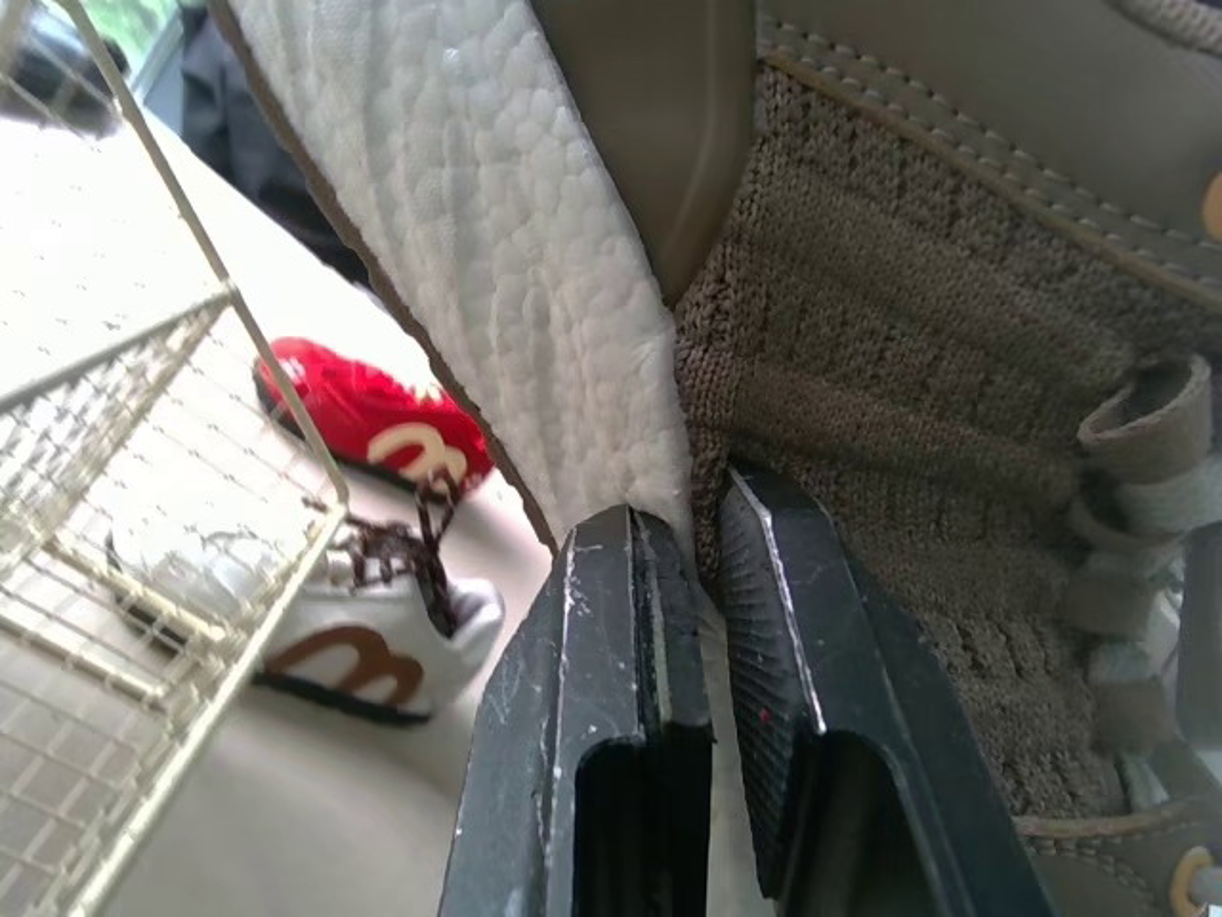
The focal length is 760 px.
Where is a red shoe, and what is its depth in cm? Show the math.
Location: (392, 430)
Edges: (360, 469), (391, 378)
Size in the image = √((391 − 360)² + (469 − 378)²) = 96 px
Physical size ≈ 5.6 cm
Depth = focal length × physical size ÷ size in the image = 760 × 5.6 ÷ 96 = 44.3 cm
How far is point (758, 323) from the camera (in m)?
0.090
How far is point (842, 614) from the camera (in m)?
0.067
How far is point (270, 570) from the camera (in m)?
0.280
